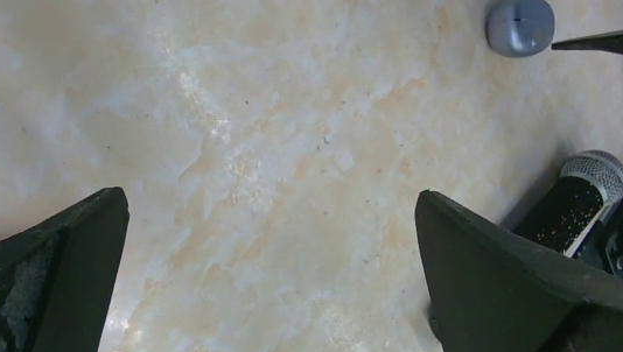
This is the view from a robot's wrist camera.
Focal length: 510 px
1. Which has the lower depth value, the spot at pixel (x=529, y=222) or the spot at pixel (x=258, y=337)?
the spot at pixel (x=258, y=337)
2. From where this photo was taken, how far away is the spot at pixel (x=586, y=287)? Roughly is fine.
8 centimeters
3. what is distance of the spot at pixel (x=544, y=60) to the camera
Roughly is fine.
46 centimeters
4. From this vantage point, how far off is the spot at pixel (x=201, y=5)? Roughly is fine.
26 centimeters
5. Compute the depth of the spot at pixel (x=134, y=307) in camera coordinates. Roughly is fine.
26 centimeters
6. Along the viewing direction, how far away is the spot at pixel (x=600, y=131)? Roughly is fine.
52 centimeters
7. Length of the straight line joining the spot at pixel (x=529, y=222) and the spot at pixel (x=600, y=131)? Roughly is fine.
17 centimeters
